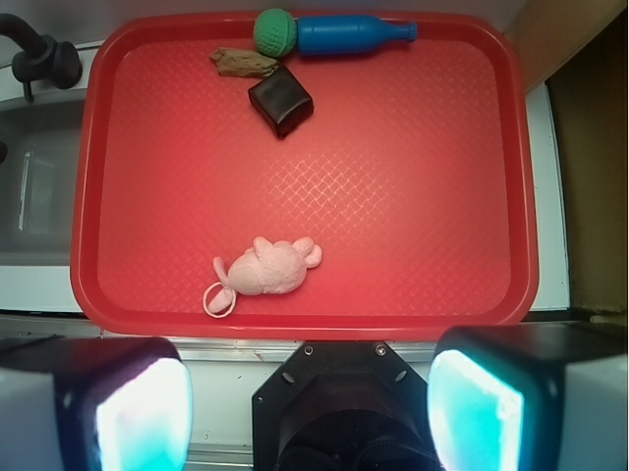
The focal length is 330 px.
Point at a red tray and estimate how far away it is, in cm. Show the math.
Location: (490, 195)
Edge pixels: (79, 176), (531, 176)
Span in pixels = 531 - 79 = 452 px
True span: about 40.5 cm
Depth = focal length * true span / span in pixels = 330 * 40.5 / 452 = 29.6 cm
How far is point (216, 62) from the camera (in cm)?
30.2
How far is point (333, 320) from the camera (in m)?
0.27
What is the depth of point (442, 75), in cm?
29.6
